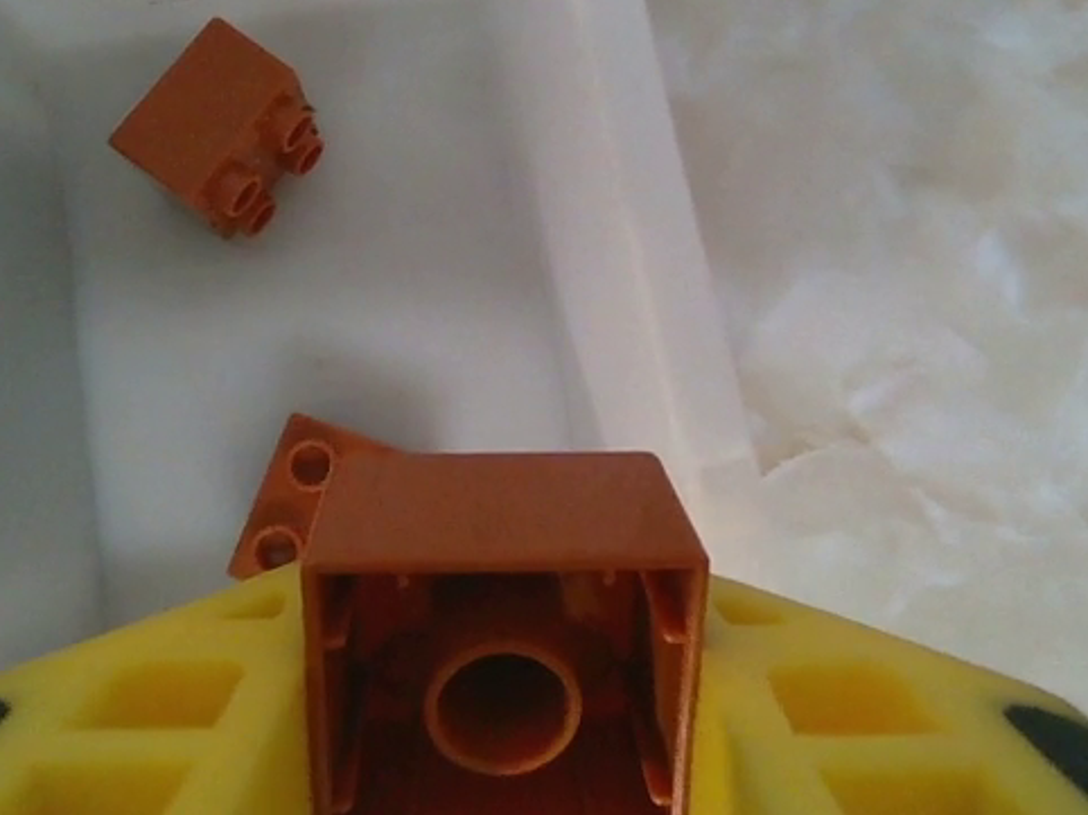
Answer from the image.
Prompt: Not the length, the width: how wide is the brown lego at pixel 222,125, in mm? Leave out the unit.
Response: 32

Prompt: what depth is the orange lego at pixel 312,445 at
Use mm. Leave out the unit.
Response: 162

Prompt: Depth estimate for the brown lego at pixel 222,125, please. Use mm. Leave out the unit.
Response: 162

